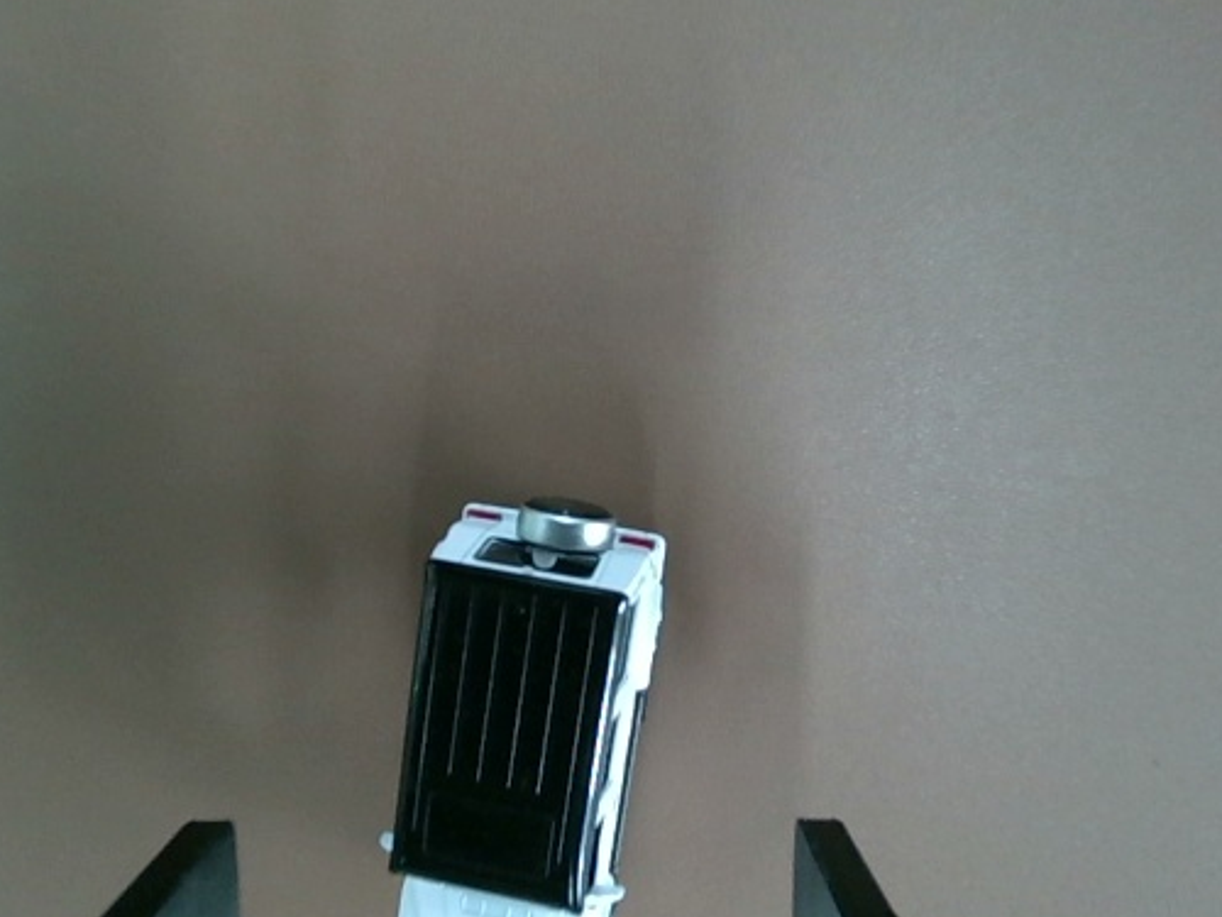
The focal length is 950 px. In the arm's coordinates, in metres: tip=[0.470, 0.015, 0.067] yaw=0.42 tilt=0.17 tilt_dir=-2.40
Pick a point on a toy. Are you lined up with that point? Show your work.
Toy: at (521, 776)
Spot straight below the gripper: (550, 762)
Gap right in the picture ≈ -0.006 m
Gap up in the picture ≈ -0.003 m
Picture right, in the arm's axes = (cos(yaw), sin(yaw)) = (cos(0.42), sin(0.42)) = (0.913, 0.408)
Picture up, in the arm's axes = (-sin(yaw), cos(yaw)) = (-0.408, 0.913)
Move = gap right × picture right + gap up × picture up = -0.006 × (0.913, 0.408) + (-0.003) × (-0.408, 0.913) = (-0.004, -0.005) m
Target = tip + move = (0.470, 0.015) + (-0.004, -0.005) = (0.466, 0.010) m
Distance to move = √((-0.004)² + (-0.005)²) = 0.006 m
Lined up (within 0.02 m)? 0.006 < 0.02, so yes
